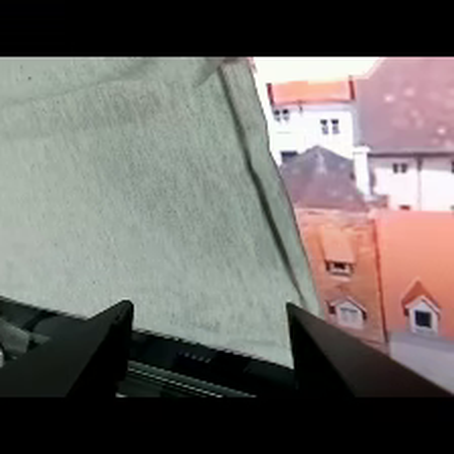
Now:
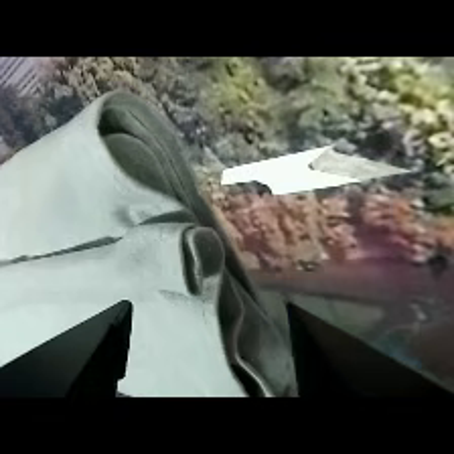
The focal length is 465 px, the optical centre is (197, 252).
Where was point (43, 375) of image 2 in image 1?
on the gripper
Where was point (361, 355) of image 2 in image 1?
on the gripper
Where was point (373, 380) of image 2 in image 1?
on the gripper
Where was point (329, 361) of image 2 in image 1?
on the gripper
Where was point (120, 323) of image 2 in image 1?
on the gripper
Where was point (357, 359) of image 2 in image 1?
on the gripper
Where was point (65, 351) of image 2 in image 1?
on the gripper
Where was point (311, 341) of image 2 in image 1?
on the gripper
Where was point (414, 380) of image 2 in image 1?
on the gripper
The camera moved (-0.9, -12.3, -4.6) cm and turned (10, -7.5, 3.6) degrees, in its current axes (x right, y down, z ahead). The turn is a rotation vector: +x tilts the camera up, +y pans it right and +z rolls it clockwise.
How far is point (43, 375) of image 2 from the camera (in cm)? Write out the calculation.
Match in image 1: it moves with the camera, so can't triangulate
Depth ≈ 10.6 cm
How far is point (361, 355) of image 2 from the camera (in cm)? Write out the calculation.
Match in image 1: it moves with the camera, so can't triangulate
Depth ≈ 12.0 cm
